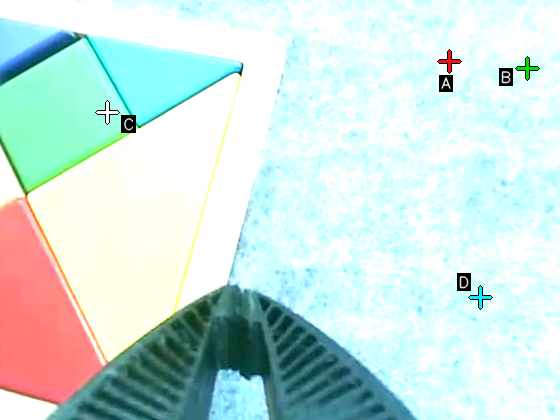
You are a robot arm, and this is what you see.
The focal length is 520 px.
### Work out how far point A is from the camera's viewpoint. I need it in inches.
6

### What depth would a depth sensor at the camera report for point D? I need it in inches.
5

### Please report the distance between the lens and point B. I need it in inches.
6

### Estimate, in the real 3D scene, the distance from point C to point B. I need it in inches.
5

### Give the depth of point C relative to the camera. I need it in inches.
6

